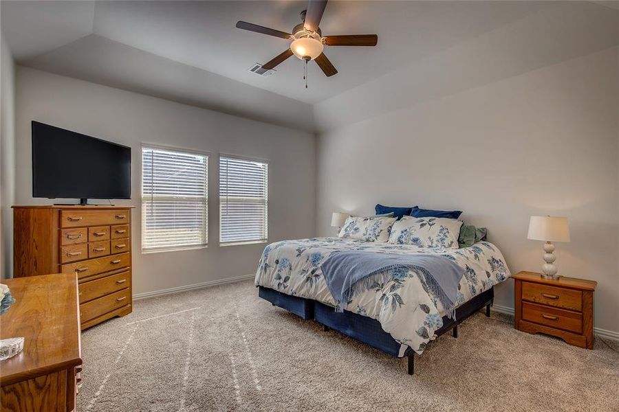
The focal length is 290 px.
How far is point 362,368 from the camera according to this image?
2.08 m

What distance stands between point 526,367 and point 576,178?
1896mm

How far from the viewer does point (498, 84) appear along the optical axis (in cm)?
330

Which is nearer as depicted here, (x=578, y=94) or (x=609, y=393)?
(x=609, y=393)

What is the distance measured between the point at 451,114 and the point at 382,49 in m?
1.33

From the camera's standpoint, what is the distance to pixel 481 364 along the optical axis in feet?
7.00

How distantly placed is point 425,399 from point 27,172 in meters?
3.98

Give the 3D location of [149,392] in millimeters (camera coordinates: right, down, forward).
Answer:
(-1007, 1176, 1811)

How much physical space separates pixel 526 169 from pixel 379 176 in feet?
6.22

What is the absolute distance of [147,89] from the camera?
139 inches

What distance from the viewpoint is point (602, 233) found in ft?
8.70

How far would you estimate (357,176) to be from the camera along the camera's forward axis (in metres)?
4.87

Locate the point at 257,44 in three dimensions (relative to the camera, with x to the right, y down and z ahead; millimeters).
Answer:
(-535, -1660, 2959)

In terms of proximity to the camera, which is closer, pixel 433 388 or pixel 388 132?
pixel 433 388

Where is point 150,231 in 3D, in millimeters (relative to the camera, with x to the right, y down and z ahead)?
(-2052, 324, 3705)

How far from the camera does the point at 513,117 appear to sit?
10.5 ft

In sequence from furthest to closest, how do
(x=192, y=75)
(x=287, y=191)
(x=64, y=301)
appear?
(x=287, y=191) → (x=192, y=75) → (x=64, y=301)

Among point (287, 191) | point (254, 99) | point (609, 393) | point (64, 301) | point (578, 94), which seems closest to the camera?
point (64, 301)

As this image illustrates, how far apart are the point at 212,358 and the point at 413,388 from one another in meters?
1.45

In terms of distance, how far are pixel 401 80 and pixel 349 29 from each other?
1.30 metres

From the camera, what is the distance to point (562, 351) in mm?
2328

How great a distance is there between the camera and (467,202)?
3.57 metres

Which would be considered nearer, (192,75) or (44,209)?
(44,209)
